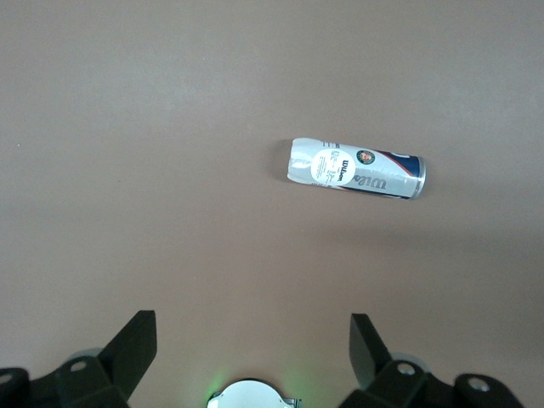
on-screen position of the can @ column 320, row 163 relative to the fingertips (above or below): above
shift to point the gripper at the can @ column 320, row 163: 8.1 cm to the right and 10.0 cm up
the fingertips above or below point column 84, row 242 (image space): below
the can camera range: 51.9 cm
